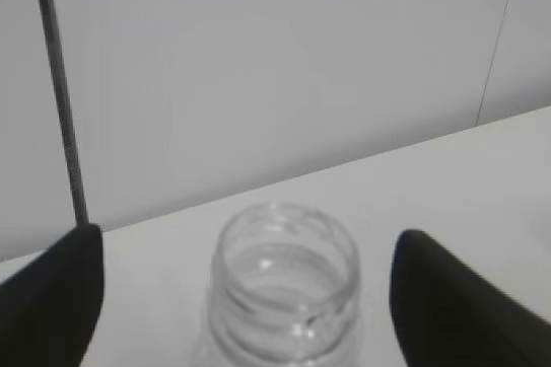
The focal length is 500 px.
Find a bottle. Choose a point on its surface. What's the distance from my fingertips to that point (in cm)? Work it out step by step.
Where the fingertips would meet: pixel (252, 248), depth ≈ 12.0 cm
Bottle: pixel (280, 313), depth ≈ 29.6 cm
Ahead = object depth − fingertip depth = 29.6 − 12.0 = 17.6 cm
Right of the fingertips ≈ 2.0 cm
Down from the fingertips ≈ 8.5 cm
Distance = √(ahead² + right² + down²) = √(17.6² + 2.0² + 8.5²) = 19.6 cm
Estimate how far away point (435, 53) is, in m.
0.439
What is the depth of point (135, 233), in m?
0.354
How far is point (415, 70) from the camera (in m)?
0.437
